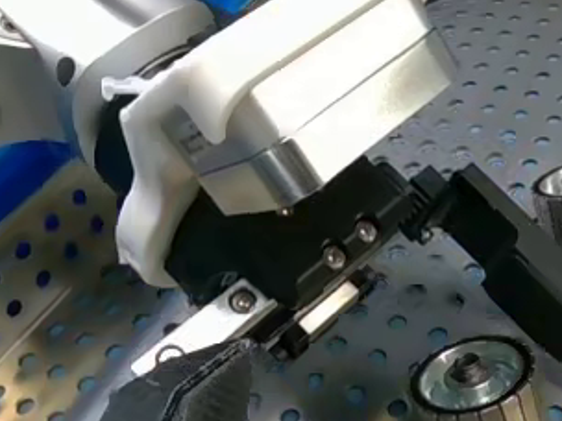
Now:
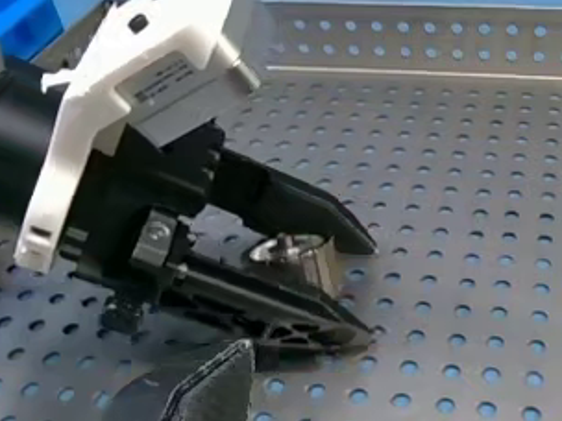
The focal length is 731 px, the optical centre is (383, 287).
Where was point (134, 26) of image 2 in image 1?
moved
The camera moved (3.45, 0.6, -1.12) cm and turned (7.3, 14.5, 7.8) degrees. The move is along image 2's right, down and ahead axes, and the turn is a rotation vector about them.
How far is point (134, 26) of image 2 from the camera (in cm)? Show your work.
Match in image 1: it moved, so can't triangulate
Estimated depth ≈ 19.7 cm
